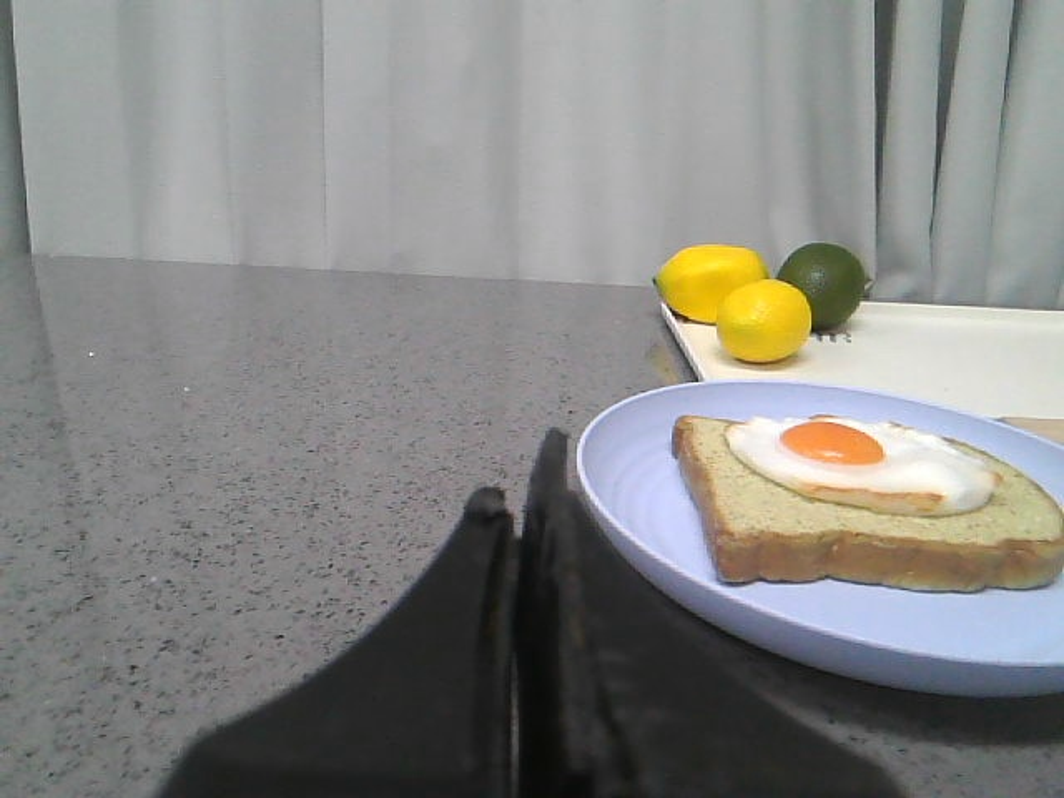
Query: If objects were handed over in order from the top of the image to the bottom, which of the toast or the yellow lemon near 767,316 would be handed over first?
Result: the yellow lemon
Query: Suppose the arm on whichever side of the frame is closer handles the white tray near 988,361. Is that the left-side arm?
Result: no
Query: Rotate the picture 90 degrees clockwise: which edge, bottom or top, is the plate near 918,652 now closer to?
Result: bottom
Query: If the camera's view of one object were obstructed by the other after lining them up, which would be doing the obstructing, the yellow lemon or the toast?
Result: the toast
